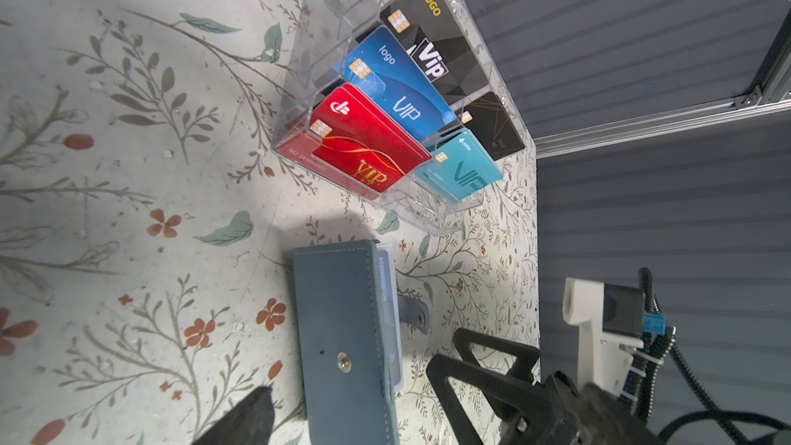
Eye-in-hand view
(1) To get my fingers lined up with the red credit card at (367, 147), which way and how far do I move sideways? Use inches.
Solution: 1.4 to the left
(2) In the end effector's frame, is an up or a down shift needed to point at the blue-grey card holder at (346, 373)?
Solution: down
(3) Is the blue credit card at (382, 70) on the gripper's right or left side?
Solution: left
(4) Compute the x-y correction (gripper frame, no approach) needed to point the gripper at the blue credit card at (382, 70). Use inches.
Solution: 0.9 to the left, then 3.3 up
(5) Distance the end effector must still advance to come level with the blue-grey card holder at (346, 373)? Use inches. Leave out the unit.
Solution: 2.0
